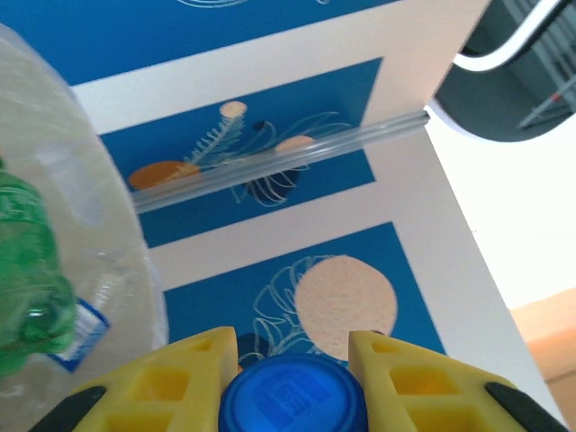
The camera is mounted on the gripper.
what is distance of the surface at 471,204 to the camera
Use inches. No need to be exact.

97 inches

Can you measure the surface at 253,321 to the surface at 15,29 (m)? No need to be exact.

0.66 metres

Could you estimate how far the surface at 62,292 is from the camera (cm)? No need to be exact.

20 centimetres

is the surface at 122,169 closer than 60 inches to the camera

Yes

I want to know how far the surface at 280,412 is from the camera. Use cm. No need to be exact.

6 centimetres

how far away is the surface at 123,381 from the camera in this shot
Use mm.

66 millimetres

